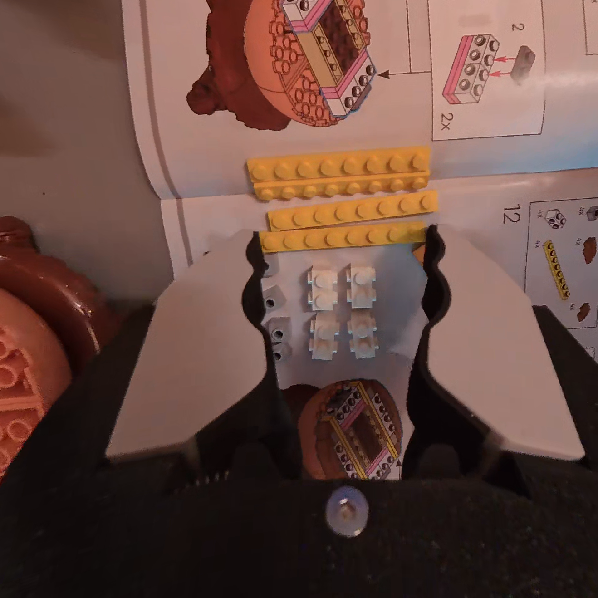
<question>For this image, determine the depth of the spot at (494, 178).
Options: 0.216 m | 0.074 m | 0.126 m</question>
<answer>0.126 m</answer>
<question>What distance separates the spot at (39, 4) from the spot at (494, 178)?
Options: 0.280 m | 0.108 m | 0.067 m | 0.174 m</question>
<answer>0.174 m</answer>
<question>Relative to the spot at (293, 174), how far back does the spot at (111, 236) sit?
Options: 0.042 m | 0.026 m</question>
<answer>0.026 m</answer>
<question>how far is it the spot at (111, 236) to the spot at (180, 172)
Options: 0.084 m | 0.019 m | 0.040 m | 0.177 m</question>
<answer>0.040 m</answer>
<question>Identify the one closer to the camera: the spot at (249, 362) or the spot at (39, 4).
Options: the spot at (249, 362) | the spot at (39, 4)</question>
<answer>the spot at (249, 362)</answer>
